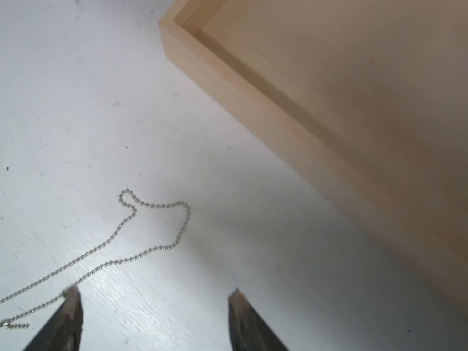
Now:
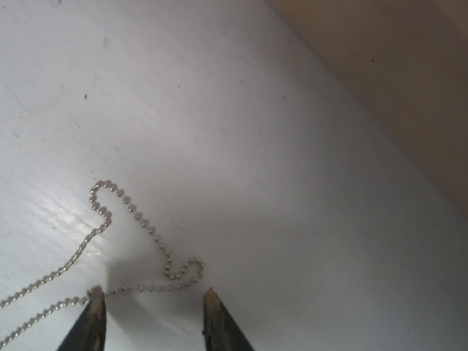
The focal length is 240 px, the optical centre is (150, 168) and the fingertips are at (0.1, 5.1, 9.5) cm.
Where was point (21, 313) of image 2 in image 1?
[78, 272]
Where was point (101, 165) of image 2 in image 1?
[132, 182]
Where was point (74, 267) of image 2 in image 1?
[113, 241]
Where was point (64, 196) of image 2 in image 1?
[111, 199]
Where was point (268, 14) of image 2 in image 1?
[218, 108]
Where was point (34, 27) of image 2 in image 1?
[104, 115]
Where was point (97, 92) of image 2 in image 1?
[132, 145]
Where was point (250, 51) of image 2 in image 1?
[210, 125]
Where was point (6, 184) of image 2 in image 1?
[81, 192]
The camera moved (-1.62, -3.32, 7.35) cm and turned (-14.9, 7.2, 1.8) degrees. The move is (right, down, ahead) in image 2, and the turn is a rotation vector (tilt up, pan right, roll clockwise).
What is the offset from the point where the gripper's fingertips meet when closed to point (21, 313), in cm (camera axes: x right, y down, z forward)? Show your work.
In image 1: (78, 272)
Lens distortion: small
With the camera's turn undone = (78, 272) rotated by (14.9, -7.2, -1.8) degrees = (53, 209)
Parallax in y = 209 - 313 = -104 px
Pixels from centre = 209 - 168 = 41 px
Depth = (focal length · move down - pixels from centre · move ahead) / parallax = (240 · (-3.32) - 41 · 7.35) / (-104) = (-796.8 - 301.35) / (-104) = -1098.15 / (-104) = 10.6 cm
Right of the camera ≈ -5.7 cm
Down from the camera ≈ 6.0 cm
From the fingertips = (right, down, depth) - fingertips = (-5.7, 6.0, 10.6) - (0.1, 5.1, 9.5) = (-5.8, 0.9, 1.1) cm
If I closed now, would that point be between the fingertips? no
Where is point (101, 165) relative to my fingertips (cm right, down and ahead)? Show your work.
In image 1: (132, 182)
Lens distortion: small
With the camera's turn undone = (132, 182) rotated by (14.9, -7.2, -1.8) degrees = (100, 120)
Parallax in y = 120 - 165 = -45 px
Pixels from centre = 120 - 168 = -48 px
Depth = (focal length · move down - pixels from centre · move ahead) / parallax = (240 · (-3.32) - (-48) · 7.35) / (-45) = (-796.8 - (-352.8)) / (-45) = -444 / (-45) = 9.9 cm
Right of the camera = (x - centre x) · depth / focal length = (101 - 150) · 9.9 / 240 = -2.0 cm
Down from the camera = (y - centre y) · depth / focal length = (165 - 168) · 9.9 / 240 = -0.1 cm
From the fingertips = (right, down, depth) - fingertips = (-2.0, -0.1, 9.9) - (0.1, 5.1, 9.5) = (-2.1, -5.2, 0.4) cm
If I closed now, would that point be between the fingertips? no
